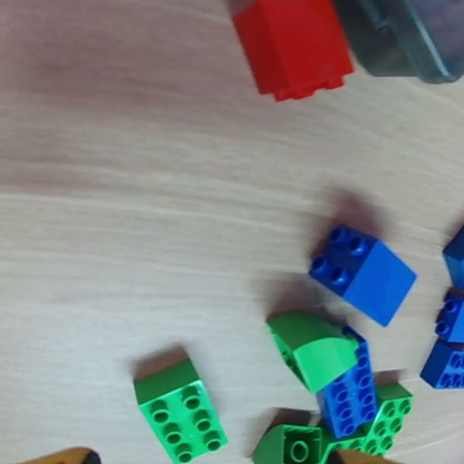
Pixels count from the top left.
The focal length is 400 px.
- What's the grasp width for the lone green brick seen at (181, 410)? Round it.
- Approximately 3 cm
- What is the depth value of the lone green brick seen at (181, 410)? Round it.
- Approximately 18 cm
